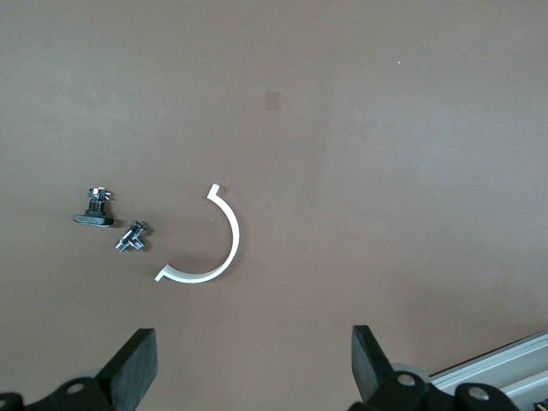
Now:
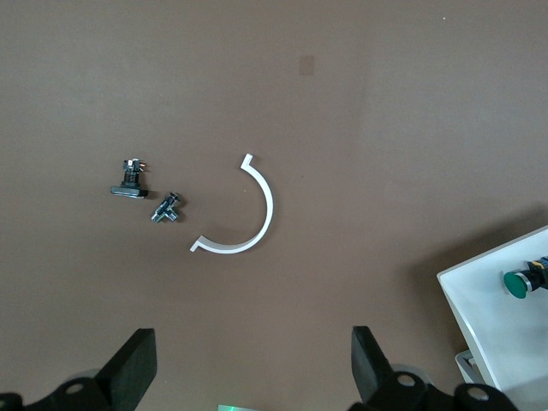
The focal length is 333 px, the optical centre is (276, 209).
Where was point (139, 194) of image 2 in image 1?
[103, 223]
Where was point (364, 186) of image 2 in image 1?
[328, 216]
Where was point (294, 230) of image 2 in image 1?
[260, 260]
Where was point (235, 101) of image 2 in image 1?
[202, 133]
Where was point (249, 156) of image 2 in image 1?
[216, 186]
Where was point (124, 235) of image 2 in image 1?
[87, 264]
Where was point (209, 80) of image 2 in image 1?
[177, 112]
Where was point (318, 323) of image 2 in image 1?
[284, 353]
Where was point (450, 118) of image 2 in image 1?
[408, 153]
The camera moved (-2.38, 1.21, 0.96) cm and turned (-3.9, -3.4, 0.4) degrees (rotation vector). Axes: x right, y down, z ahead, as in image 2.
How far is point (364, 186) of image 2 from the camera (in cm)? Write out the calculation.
Match in image 1: (328, 216)
Lens distortion: small
Without the rotation = (328, 216) rotated by (3.9, 3.4, -0.4) degrees = (348, 193)
Parallax in x = 348 - 364 = -16 px
Pixels from centre = 348 - 276 = 72 px
Depth = (focal length * move right - pixels from centre * move ahead) / parallax = (333 * (-2.38) - 72 * 0.96) / (-16) = (-792.54 - 69.12) / (-16) = -861.66 / (-16) = 53.9 cm
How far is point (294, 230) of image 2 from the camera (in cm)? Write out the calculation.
Match in image 1: (260, 260)
Lens distortion: small
Without the rotation = (260, 260) rotated by (3.9, 3.4, -0.4) degrees = (280, 237)
Parallax in x = 280 - 294 = -14 px
Pixels from centre = 280 - 276 = 4 px
Depth = (focal length * move right - pixels from centre * move ahead) / parallax = (333 * (-2.38) - 4 * 0.96) / (-14) = (-792.54 - 3.84) / (-14) = -796.38 / (-14) = 56.9 cm
